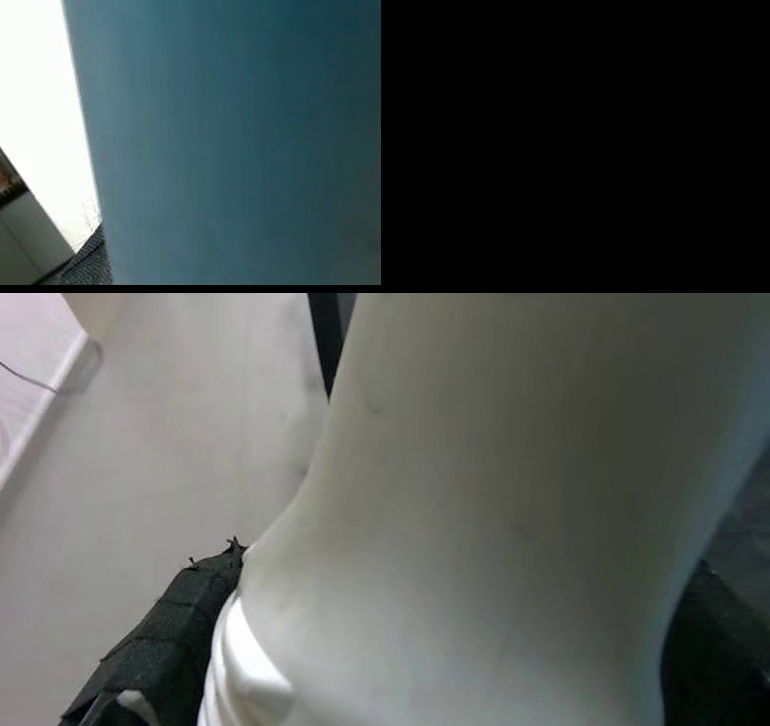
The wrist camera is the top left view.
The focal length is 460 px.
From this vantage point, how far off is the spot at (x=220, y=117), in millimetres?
45
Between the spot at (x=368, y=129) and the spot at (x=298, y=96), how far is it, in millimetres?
7
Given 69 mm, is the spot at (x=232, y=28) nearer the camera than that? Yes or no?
yes
